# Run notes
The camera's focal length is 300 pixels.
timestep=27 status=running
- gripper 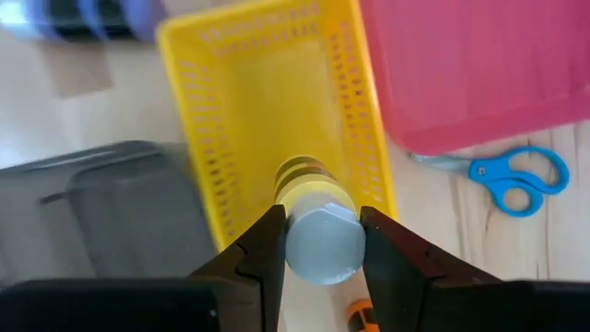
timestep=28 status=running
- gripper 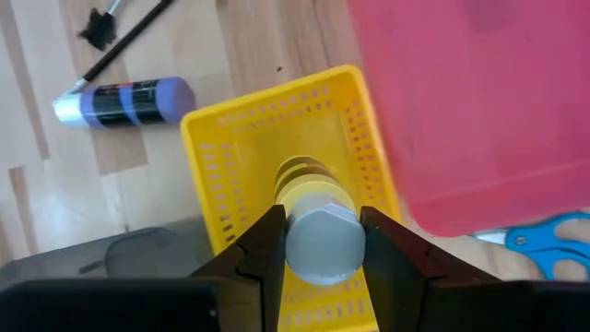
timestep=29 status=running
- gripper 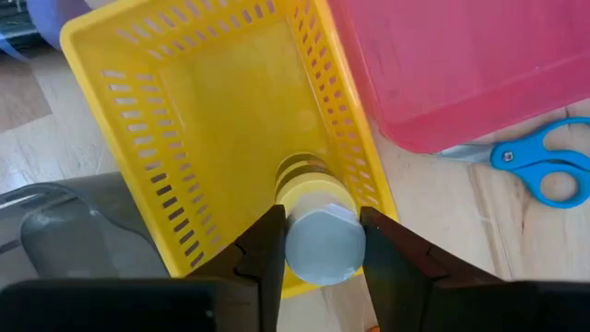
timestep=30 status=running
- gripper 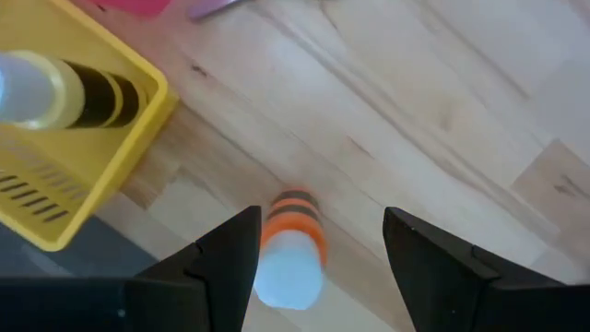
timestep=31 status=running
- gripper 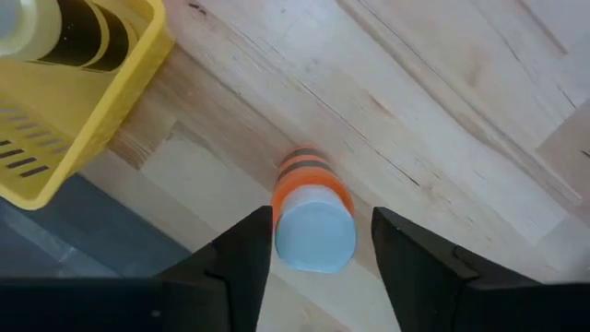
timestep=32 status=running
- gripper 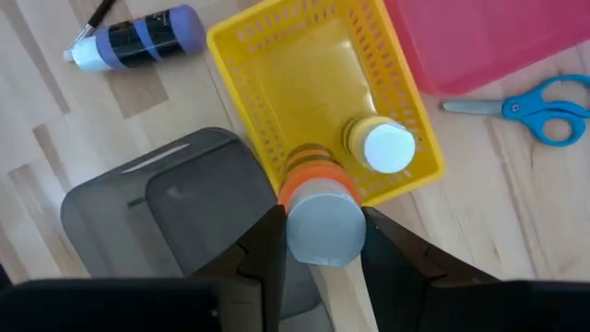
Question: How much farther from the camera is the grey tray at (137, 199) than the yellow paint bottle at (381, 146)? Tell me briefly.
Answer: By about 12.2 cm.

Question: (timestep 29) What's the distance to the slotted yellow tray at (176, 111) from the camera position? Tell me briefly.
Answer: Maybe 18.8 cm.

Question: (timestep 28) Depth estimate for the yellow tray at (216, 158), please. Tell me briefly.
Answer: Its depth is about 20.8 cm.

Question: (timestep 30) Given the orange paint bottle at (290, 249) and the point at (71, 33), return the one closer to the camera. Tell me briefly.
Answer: That would be the orange paint bottle at (290, 249).

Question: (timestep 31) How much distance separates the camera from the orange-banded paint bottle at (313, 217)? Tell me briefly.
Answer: It's about 9.6 cm away.

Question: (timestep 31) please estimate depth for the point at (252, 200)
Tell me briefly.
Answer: 19.8 cm.

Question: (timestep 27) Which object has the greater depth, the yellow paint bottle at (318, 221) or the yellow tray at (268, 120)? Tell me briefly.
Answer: That's the yellow tray.

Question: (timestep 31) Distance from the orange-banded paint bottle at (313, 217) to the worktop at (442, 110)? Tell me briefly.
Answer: It comes to 13.6 cm.

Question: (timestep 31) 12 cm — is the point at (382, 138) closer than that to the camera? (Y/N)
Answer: N

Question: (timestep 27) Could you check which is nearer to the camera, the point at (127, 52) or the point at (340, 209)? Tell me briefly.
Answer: It looks like the point at (340, 209) is nearer.

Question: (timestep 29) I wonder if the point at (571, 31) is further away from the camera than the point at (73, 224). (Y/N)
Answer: N

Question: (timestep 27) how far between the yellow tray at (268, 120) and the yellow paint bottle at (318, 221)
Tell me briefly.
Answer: Straight line: 15.1 cm.

